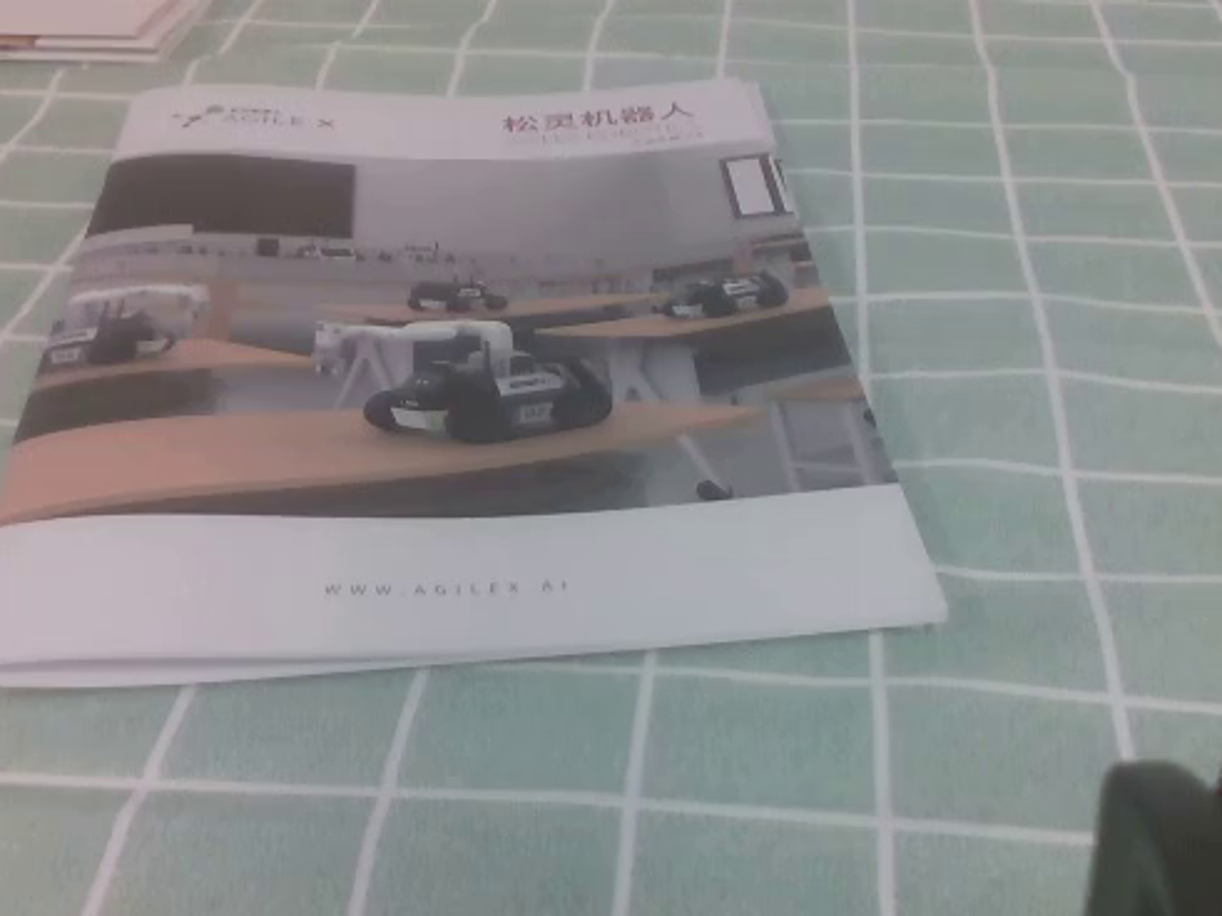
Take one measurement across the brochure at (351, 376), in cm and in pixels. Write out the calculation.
Real size ≈ 21.2 cm
Endpoints: (30, 392), (848, 353)
Apparent size = √((848 - 30)² + (392 - 353)²) = 819 px
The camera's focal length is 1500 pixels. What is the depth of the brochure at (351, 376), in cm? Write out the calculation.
Distance = focal length × real size / apparent size = 1500 × 21.2 / 819 = 38.8 cm
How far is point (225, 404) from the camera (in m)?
0.39
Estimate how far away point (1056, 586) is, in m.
0.33
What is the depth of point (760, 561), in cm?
33.9
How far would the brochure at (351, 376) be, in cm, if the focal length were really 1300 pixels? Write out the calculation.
Distance = focal length × real size / apparent size = 1300 × 21.2 / 819 = 33.7 cm
